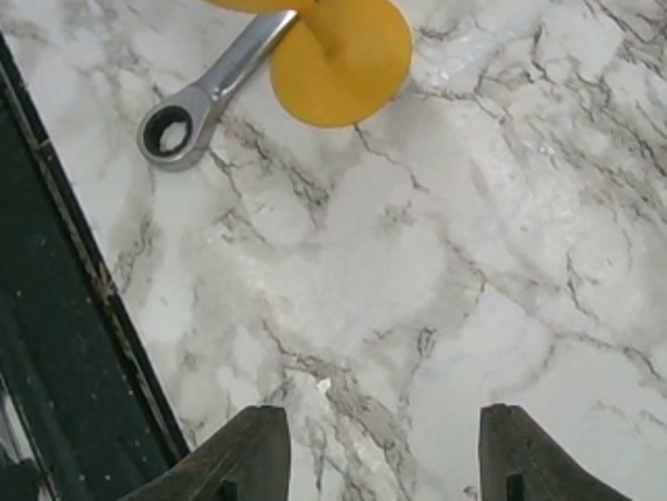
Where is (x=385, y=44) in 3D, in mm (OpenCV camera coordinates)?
(27, -101, 412)

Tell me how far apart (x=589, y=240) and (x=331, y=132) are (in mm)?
138

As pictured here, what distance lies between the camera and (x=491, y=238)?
1.199 feet

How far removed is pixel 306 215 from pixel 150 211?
0.09 m

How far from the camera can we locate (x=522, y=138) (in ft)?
1.23

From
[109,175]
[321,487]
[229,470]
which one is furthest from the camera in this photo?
[109,175]

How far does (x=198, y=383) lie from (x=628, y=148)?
0.23 meters

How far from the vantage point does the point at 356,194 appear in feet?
1.30

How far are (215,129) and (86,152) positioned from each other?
7.7cm

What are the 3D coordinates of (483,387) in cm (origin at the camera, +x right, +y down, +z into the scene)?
(6.5, 5.9, 34.7)

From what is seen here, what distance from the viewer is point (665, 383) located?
32.1cm

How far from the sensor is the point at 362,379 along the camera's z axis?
368 mm

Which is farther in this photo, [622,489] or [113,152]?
[113,152]

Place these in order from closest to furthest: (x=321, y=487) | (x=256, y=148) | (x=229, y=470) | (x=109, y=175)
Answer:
(x=229, y=470), (x=321, y=487), (x=256, y=148), (x=109, y=175)

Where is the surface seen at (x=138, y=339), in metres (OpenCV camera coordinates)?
(-0.097, 0.045, 0.417)

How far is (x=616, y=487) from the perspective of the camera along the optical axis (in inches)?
12.44

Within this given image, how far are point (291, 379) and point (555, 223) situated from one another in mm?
140

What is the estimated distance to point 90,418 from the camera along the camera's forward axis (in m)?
0.41

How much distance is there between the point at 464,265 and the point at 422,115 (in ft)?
0.26

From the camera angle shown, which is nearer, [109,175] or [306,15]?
[306,15]

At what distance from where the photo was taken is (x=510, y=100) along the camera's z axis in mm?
381

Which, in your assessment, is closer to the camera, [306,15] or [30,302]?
[306,15]

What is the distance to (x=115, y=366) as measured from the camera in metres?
0.42
